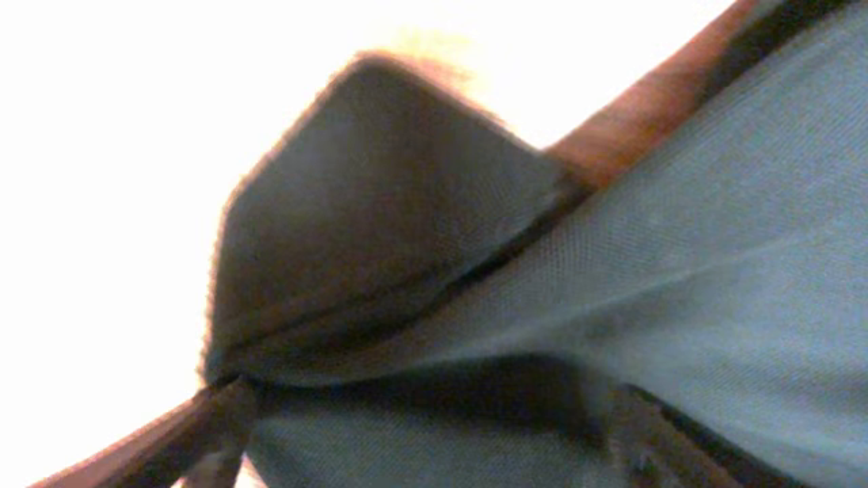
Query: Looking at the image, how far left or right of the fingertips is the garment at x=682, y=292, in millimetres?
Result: 61 millimeters to the right
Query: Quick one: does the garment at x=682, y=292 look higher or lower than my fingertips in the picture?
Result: higher
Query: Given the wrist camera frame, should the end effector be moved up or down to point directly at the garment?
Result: up
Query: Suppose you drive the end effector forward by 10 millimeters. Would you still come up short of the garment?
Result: yes
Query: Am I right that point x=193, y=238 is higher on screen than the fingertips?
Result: yes
